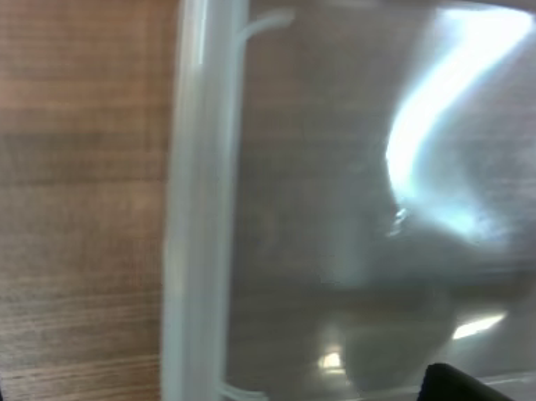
[request] How much further along its pointing direction must the tool tip go to reach the level of the container at 411,211, in inches? Round it.
[reply] 4 in.
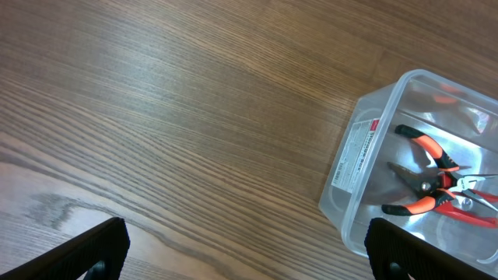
[request] How much further along its pointing direction must the tool tip go to reach the level of the pliers at 436,189, in inches? Round it.
[reply] 8 in.
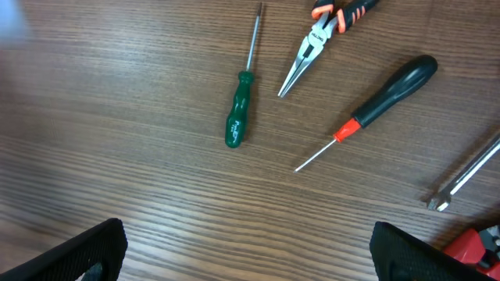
[request] How much further along its pointing direction must the tool tip go to reach the level of the screwdriver at 416,72, in inches? Round it.
[reply] 5 in.
